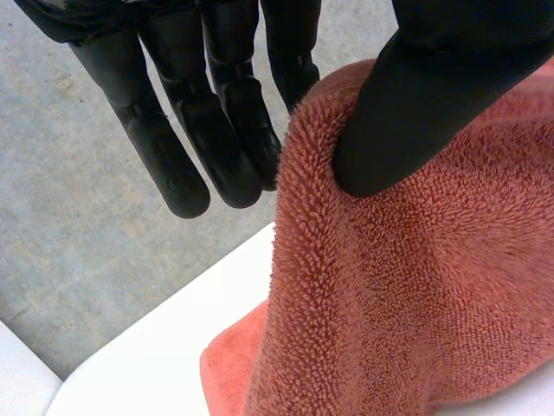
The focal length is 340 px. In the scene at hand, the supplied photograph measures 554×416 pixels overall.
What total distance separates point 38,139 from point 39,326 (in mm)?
326

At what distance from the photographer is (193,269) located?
662 mm

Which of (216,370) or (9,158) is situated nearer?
(216,370)

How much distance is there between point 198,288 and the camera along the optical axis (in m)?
0.595

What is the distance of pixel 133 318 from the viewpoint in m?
0.637

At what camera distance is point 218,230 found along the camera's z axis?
0.669m

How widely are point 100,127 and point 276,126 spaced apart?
0.322m

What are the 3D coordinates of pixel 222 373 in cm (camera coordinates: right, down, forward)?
(-5.0, 14.9, 31.0)

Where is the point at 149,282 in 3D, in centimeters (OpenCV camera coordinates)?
(-24.3, 13.6, 64.1)

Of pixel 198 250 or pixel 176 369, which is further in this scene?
pixel 198 250

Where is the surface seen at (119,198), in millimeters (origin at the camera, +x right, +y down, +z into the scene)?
(-287, -22, 611)

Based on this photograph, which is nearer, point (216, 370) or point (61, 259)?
point (216, 370)

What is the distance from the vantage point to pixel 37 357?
0.589m

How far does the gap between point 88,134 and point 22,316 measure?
0.336 m

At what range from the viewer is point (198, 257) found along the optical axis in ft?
2.173

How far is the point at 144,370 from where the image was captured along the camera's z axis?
424mm

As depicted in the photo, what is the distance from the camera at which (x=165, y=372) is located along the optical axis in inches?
15.18

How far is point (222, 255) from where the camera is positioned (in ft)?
2.212

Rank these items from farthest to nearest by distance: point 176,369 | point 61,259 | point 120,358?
1. point 61,259
2. point 120,358
3. point 176,369

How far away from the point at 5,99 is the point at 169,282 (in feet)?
1.345

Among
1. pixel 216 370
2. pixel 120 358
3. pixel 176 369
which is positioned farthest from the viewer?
pixel 120 358

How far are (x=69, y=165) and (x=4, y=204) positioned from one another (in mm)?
118

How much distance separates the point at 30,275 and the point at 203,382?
451 mm
